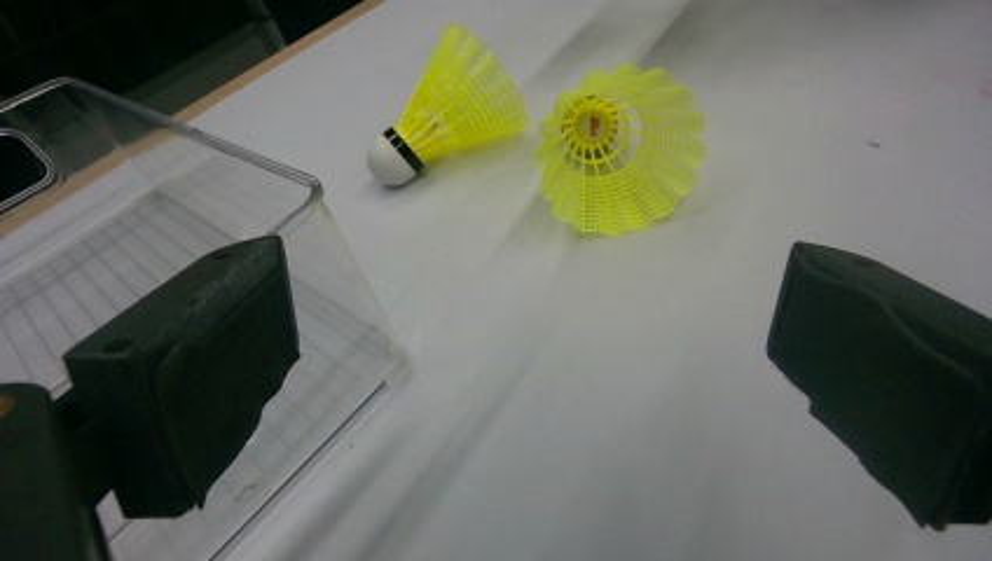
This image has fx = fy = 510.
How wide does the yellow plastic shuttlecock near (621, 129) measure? About 0.064 metres.
